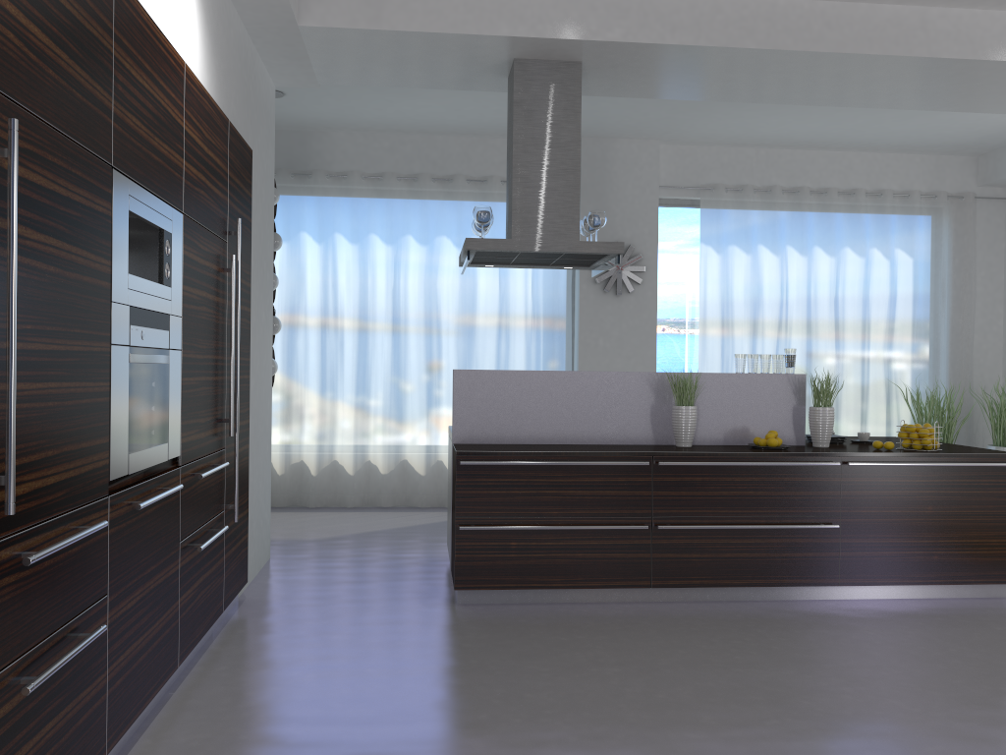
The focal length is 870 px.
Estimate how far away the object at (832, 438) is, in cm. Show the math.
Opposite edges: (805, 437), (847, 437)
Real size ≈ 27.6 cm
Size in pixels = 847 - 805 = 42 px
Depth = focal length * real size / size in pixels = 870 * 27.6 / 42 = 571.7 cm
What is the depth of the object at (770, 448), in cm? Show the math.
Opposite edges: (747, 446), (789, 447)
Real size ≈ 25.2 cm
Size in pixels = sqrt((789 - 747)^2 + (447 - 446)^2) = 42 px
Depth = focal length * real size / size in pixels = 870 * 25.2 / 42 = 522.0 cm
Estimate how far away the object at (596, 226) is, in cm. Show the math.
Opposite edges: (595, 213), (595, 241)
Real size ≈ 18.1 cm
Size in pixels = 241 - 213 = 28 px
Depth = focal length * real size / size in pixels = 870 * 18.1 / 28 = 562.4 cm
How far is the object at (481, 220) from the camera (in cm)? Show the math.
Opposite edges: (483, 206), (482, 238)
Real size ≈ 19.8 cm
Size in pixels = sqrt((483 - 482)^2 + (238 - 206)^2) = 32 px
Depth = focal length * real size / size in pixels = 870 * 19.8 / 32 = 538.3 cm
